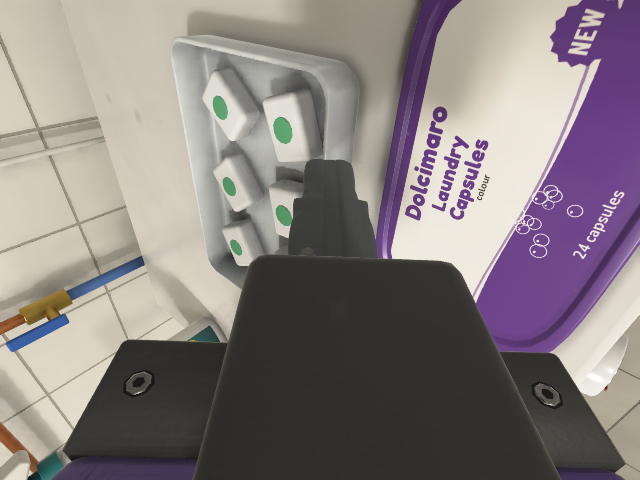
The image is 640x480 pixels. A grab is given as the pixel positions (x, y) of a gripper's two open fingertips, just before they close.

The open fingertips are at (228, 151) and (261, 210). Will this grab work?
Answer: Yes

